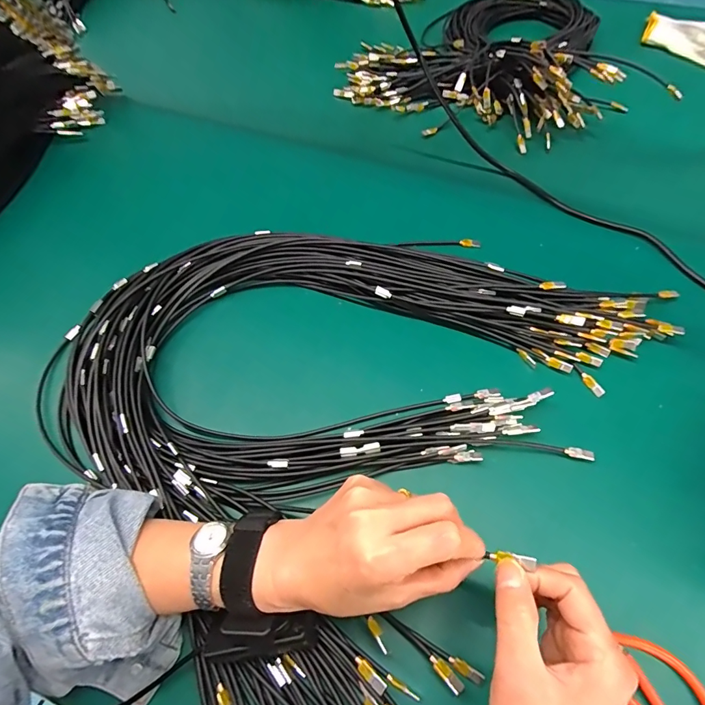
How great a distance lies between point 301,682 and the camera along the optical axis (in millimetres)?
282

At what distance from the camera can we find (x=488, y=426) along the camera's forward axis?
354 mm

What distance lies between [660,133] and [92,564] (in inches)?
31.36

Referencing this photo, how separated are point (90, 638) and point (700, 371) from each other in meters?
0.524

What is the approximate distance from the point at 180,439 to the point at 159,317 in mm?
139

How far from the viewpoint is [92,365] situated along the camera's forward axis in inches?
15.29

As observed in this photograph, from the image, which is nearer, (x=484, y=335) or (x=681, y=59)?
(x=484, y=335)

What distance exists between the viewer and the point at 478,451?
35.1 cm

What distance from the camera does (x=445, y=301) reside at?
1.370 feet

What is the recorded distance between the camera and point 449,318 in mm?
416

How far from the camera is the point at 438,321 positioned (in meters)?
0.424

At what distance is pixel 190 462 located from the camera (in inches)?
13.99

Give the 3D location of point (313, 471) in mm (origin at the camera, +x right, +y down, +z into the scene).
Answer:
(-33, 101, 351)

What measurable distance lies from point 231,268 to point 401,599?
365 mm

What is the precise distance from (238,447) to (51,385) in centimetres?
20.9

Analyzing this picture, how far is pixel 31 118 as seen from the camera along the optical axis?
1.998ft

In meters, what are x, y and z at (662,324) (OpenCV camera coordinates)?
(0.296, -0.027, 0.395)

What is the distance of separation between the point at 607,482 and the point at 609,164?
1.445 feet

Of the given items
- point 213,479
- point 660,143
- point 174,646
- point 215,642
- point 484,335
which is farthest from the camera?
point 660,143

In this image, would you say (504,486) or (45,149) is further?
(45,149)

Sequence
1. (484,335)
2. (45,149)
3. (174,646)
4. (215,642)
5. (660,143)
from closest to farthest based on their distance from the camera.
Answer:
(215,642)
(174,646)
(484,335)
(660,143)
(45,149)

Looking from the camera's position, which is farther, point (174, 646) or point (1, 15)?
point (1, 15)

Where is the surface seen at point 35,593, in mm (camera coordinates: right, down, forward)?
(-185, 141, 244)
